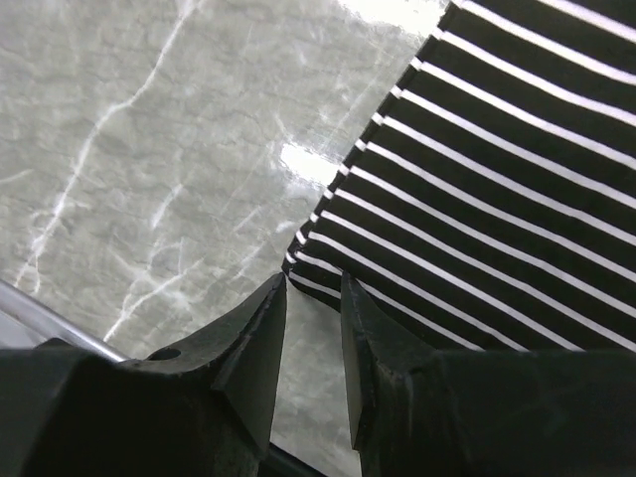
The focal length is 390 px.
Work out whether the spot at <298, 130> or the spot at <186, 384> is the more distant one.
spot at <298, 130>
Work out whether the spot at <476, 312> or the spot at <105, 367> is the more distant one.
spot at <476, 312>
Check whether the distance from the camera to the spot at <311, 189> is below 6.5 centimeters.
No.
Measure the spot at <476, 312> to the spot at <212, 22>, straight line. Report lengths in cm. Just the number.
14.0
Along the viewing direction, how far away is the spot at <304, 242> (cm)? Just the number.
15.2
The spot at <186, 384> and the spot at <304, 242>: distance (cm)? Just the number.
10.5
